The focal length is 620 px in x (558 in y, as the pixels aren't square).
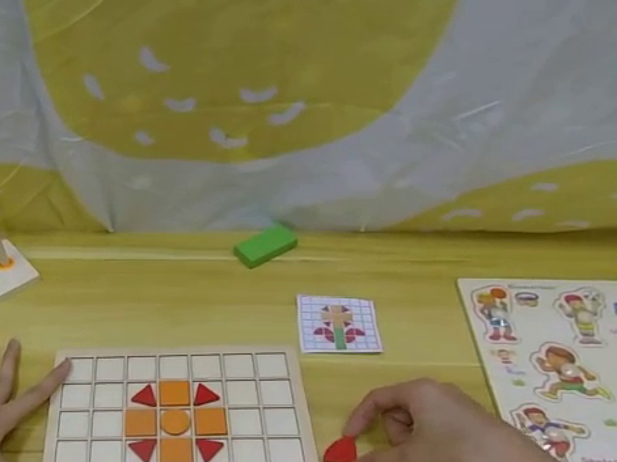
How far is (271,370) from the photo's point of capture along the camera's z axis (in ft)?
1.861

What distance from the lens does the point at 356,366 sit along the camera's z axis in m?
0.582

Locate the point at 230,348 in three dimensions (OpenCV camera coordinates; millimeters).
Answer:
(-69, 121, 573)

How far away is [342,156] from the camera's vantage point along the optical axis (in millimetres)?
616

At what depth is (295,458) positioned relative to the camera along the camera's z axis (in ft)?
1.662

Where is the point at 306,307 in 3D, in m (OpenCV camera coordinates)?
(-0.002, 0.083, 0.619)

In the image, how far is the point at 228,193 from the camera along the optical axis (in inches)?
25.58

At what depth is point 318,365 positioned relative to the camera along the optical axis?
57.5cm

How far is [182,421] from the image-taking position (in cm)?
51.0

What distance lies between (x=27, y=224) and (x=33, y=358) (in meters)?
0.188

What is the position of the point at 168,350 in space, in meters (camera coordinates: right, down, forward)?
(-0.125, 0.124, 0.561)

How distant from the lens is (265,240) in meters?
0.659

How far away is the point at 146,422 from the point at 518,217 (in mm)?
415

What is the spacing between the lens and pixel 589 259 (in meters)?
0.707
